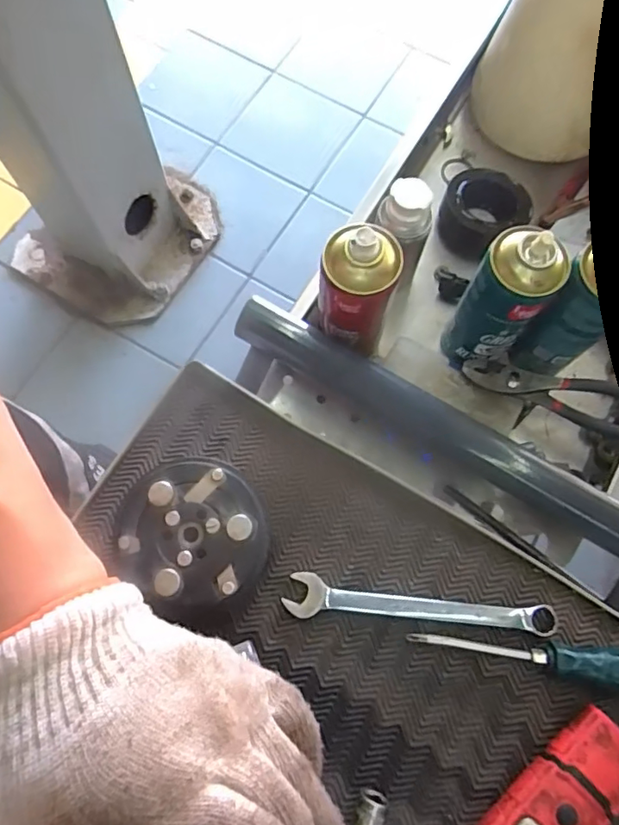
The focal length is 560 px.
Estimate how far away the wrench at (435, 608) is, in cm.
42.3
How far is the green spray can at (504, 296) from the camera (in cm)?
48.3
